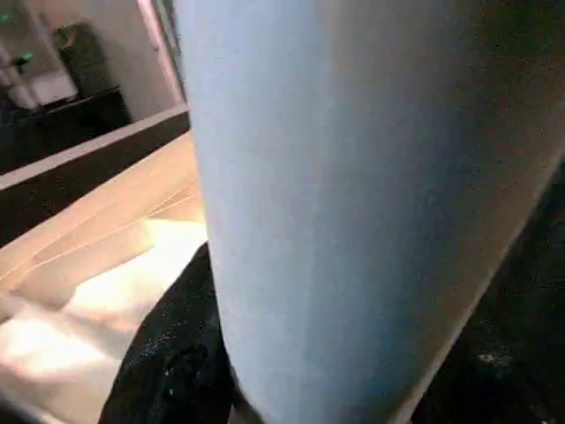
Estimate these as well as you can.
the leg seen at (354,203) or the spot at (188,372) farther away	spot at (188,372)
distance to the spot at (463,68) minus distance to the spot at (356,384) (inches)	-1
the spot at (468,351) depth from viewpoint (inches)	3
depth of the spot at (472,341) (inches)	3
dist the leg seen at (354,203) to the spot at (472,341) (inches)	2
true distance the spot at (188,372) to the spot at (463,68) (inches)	3
